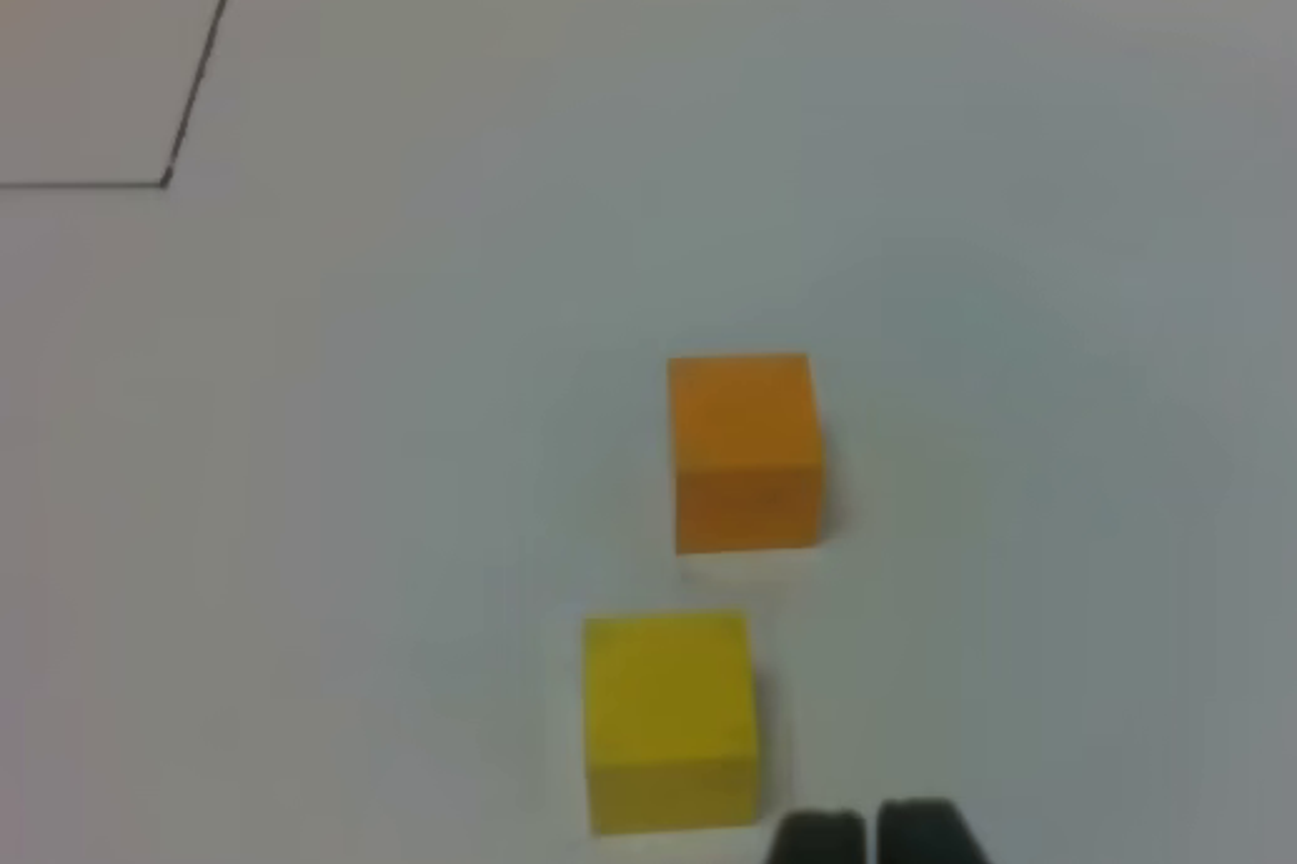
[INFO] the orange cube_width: 1.6 in
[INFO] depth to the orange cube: 16.1 in
